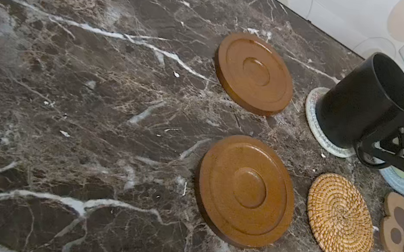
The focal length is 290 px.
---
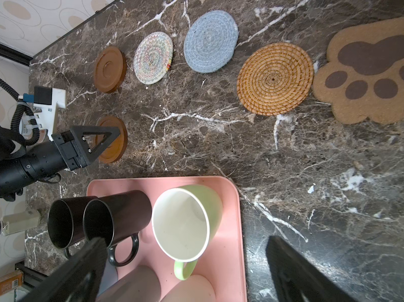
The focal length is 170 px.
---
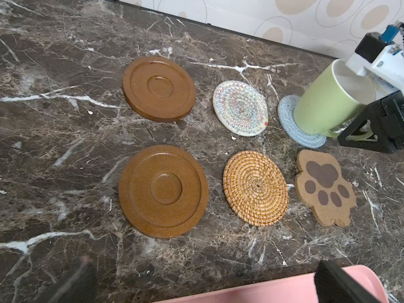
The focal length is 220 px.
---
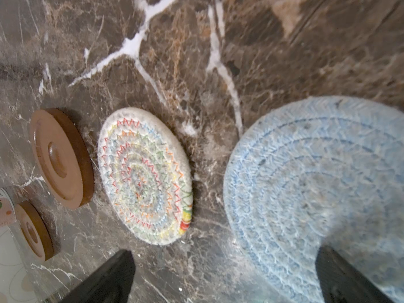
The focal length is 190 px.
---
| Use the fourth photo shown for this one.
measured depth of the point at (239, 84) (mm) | 100 |
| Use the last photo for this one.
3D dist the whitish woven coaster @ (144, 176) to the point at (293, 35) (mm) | 131 |
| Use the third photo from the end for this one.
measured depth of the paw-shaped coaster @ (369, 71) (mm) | 233 |
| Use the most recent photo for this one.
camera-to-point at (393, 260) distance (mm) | 72 |
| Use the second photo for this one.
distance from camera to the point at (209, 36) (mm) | 314 |
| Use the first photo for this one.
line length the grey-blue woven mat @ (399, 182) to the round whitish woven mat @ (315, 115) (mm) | 174 |
